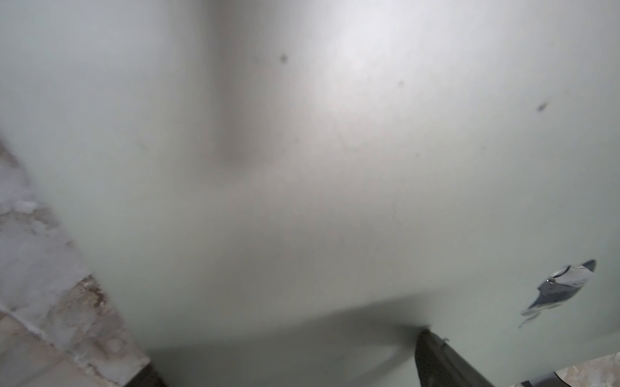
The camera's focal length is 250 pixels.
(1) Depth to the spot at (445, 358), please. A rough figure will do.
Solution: about 8 cm
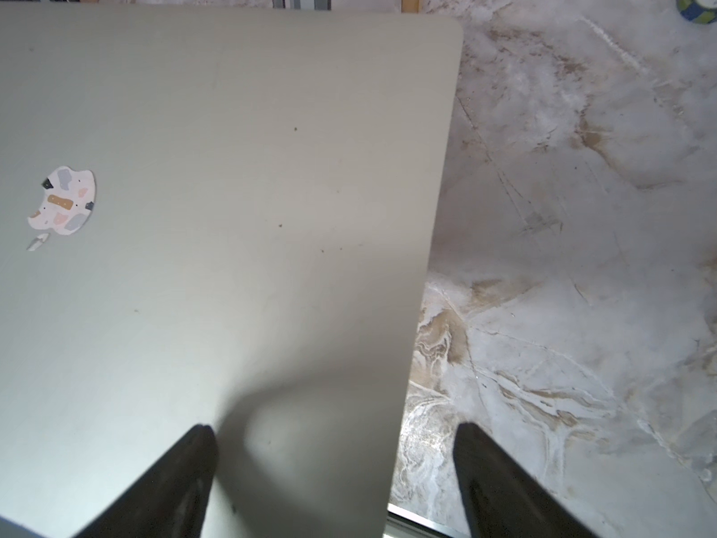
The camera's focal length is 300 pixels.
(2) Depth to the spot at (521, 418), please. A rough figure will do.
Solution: about 26 cm
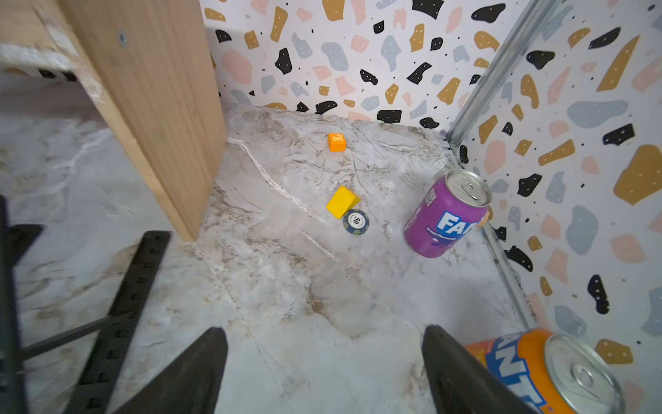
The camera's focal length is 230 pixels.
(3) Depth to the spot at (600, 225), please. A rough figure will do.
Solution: about 30 cm
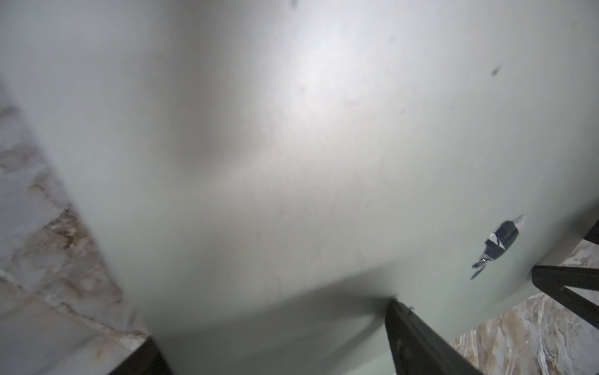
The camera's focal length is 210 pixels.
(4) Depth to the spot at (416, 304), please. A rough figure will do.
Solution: about 11 cm
